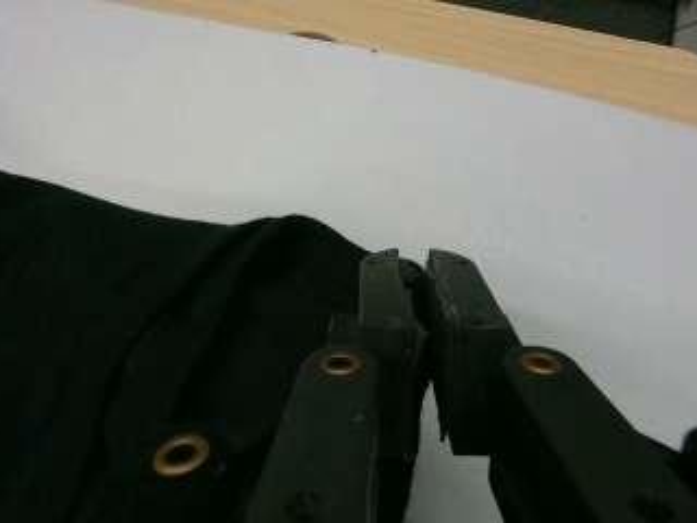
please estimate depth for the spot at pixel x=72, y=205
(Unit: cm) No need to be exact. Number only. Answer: 21
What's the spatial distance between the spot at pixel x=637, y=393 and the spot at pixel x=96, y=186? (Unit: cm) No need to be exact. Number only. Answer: 24
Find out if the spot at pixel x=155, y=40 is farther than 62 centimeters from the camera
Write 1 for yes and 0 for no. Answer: 0
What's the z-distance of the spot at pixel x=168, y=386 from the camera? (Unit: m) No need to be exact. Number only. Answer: 0.17
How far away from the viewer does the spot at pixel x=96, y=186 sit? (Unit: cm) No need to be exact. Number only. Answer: 22
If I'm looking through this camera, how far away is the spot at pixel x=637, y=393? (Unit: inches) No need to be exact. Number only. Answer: 6
